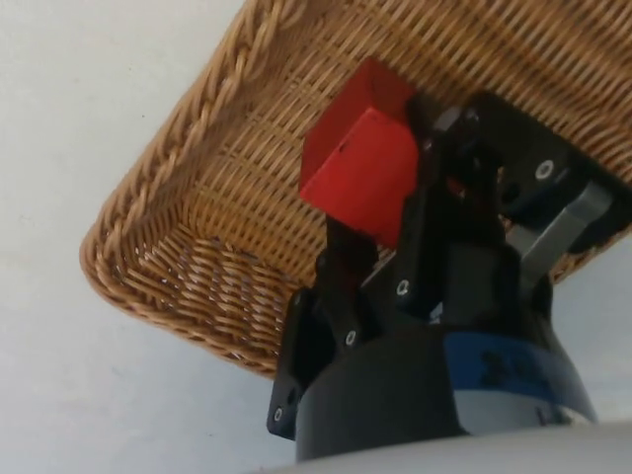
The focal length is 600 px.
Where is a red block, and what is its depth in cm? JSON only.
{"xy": [357, 168], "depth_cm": 23.6}
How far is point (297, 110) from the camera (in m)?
0.288
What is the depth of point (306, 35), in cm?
26.1
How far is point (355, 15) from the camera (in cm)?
25.9
